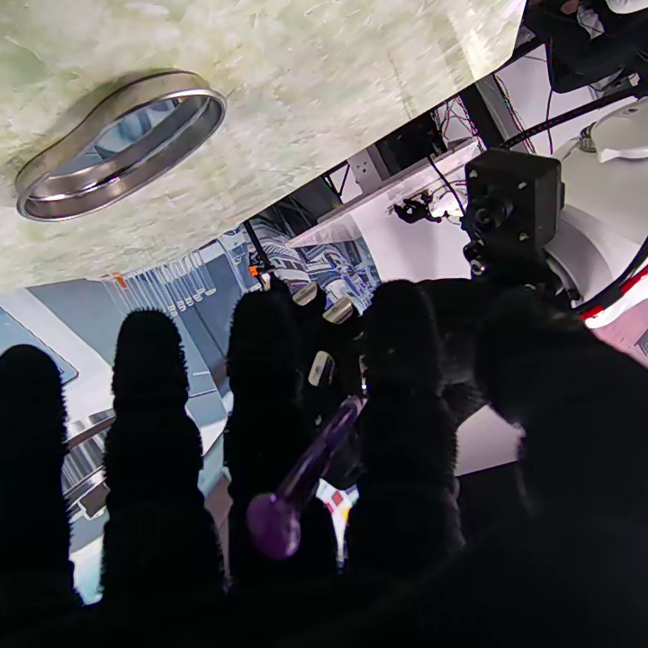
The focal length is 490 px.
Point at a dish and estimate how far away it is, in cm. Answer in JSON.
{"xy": [121, 145], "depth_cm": 42.7}
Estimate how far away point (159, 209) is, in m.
0.645
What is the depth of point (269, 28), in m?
0.355
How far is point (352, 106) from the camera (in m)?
0.620
